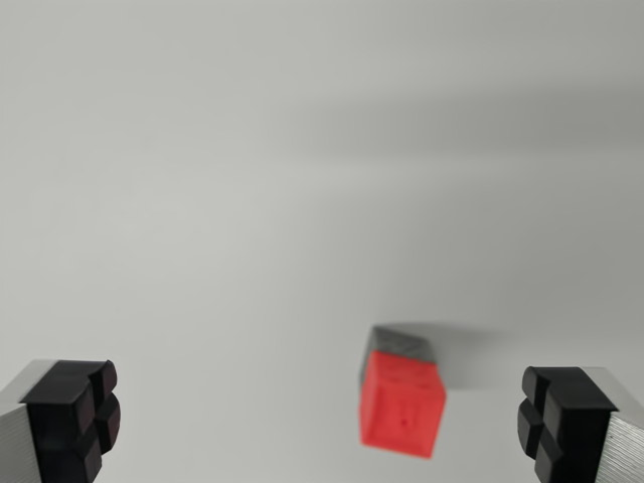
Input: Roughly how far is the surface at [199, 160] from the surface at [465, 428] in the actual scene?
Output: 13.9 inches
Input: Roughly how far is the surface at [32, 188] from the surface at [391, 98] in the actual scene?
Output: 13.1 inches
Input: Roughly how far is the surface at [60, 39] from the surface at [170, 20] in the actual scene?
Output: 3.8 inches
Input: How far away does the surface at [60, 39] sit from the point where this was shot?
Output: 17.3 inches
